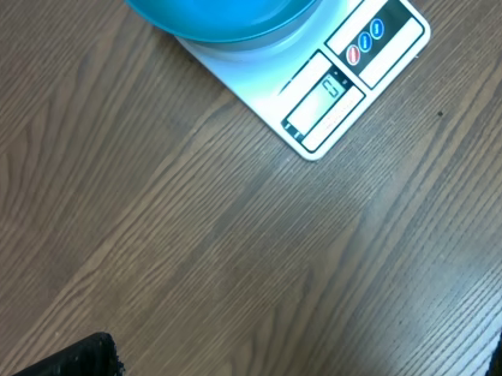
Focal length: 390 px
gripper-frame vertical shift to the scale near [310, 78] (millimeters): up: 32
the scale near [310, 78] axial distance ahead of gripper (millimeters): 273
